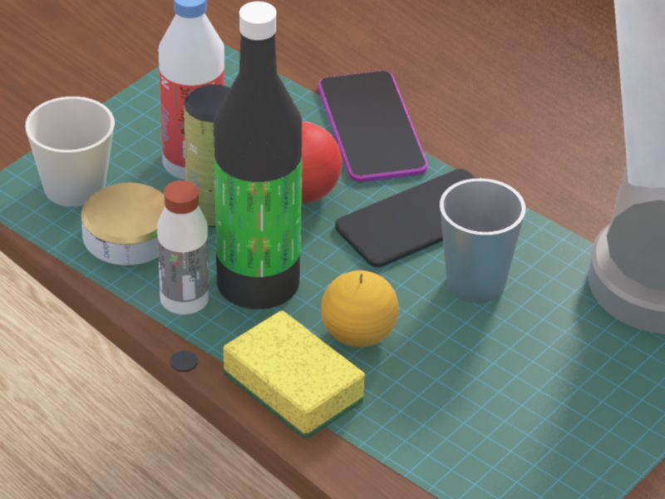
Estimate the distance from the camera to the sponge at (293, 374). 1.92 m
Give the depth of the coin at (184, 361) relative to the camera. 1.98 m
The bottle at (258, 175) is how far from the camera? 1.93 m
What's the range from the camera to the cup at (480, 237)? 1.98 m
Estimate depth: the spot at (293, 149). 1.93 m
Checking: how far is the spot at (210, 130) from my camera right now? 2.03 m
In this picture, how far from the camera is the spot at (624, 243)? 1.97 m
Please tell me the depth of the spot at (630, 135) as seen from the camera. 1.93 m
